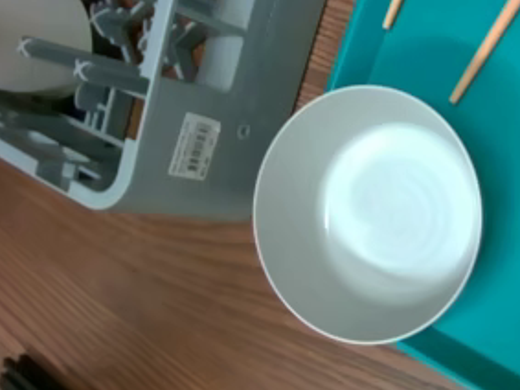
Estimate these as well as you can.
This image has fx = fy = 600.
Prompt: Is the small white bowl near (368, 194) small enough across to fit a 7 cm opening? Return a boolean.
Response: False

Prompt: Camera-to-small white bowl near (368, 194) range? In cm, please.
Response: 32.2

